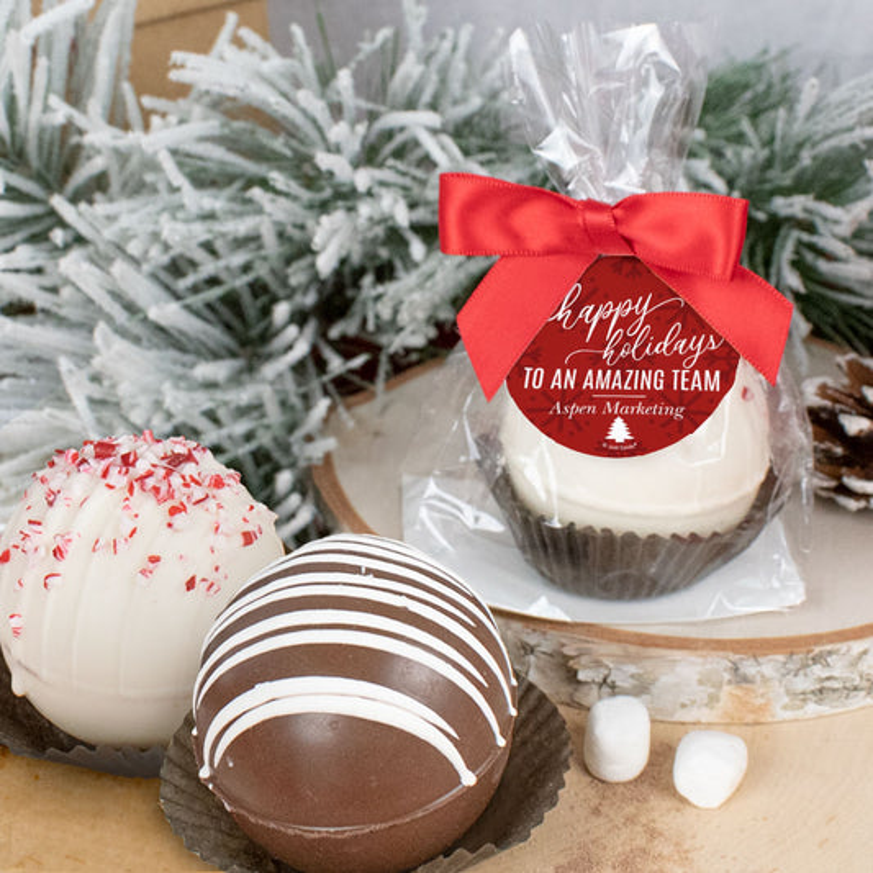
(1) is the red round gift tag at pixel 621,366 over 10 cm wide
Write 1 for yes and 0 for no.
Solution: 0
(2) teleop here, will the mini marshmallow at pixel 616,739 fit between the pads at 3.1 cm open? Write 1 for yes and 0 for no.
Solution: 1
(3) The red satin ribbon bow at pixel 577,243 — how long is it? Roughly is fine.
Solution: 7 cm
(4) how big is the white chocolate bomb at pixel 651,479 lengthwise
Roughly is fine.
Solution: 5 cm
